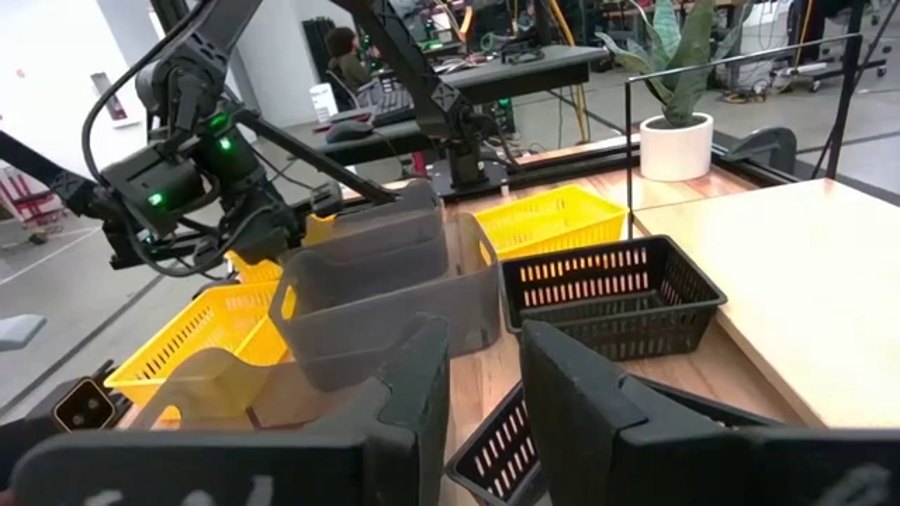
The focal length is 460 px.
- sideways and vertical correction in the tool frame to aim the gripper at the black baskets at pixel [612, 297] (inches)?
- The gripper should go 6 inches to the right and 5 inches down.
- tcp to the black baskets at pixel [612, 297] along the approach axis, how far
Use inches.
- Approx. 11 inches.
